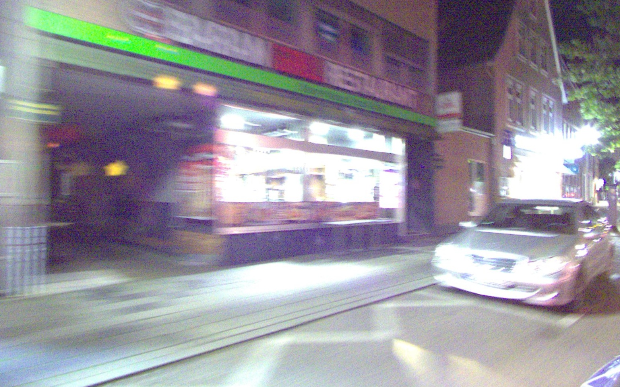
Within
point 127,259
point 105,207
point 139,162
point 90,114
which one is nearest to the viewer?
point 127,259

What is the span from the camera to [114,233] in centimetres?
1125

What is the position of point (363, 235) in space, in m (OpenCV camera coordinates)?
(1.43, 1.11, 10.94)

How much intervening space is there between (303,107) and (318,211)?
250 cm

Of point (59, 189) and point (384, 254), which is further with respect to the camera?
point (59, 189)

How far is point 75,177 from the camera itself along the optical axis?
1591 cm

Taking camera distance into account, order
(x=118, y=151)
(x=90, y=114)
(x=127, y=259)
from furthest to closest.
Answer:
(x=118, y=151) → (x=90, y=114) → (x=127, y=259)

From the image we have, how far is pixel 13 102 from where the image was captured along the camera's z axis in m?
7.69

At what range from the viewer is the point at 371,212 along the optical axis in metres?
11.4

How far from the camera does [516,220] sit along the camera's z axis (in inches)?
297

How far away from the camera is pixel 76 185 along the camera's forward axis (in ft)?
52.2

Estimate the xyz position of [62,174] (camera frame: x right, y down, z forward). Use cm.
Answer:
(-1561, -112, 2374)

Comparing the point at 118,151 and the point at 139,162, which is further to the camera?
the point at 118,151

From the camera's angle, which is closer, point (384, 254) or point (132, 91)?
point (132, 91)

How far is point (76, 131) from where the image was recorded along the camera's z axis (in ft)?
39.1

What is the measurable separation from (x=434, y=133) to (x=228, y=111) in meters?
6.88

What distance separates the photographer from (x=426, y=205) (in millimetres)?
13798

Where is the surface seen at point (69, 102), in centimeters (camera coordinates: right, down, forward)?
(-498, -182, 780)

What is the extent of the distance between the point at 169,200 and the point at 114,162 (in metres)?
4.30

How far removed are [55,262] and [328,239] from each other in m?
6.09

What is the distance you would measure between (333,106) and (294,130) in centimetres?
112

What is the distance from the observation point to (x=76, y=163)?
15.9m

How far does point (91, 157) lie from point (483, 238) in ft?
46.0
